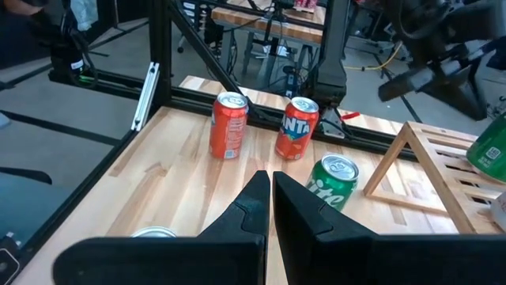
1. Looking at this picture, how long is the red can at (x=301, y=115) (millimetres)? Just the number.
127
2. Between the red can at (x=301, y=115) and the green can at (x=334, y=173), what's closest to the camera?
green can
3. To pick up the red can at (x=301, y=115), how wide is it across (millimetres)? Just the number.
61
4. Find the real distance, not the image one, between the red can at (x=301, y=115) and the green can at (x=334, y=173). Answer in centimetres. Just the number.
15.7
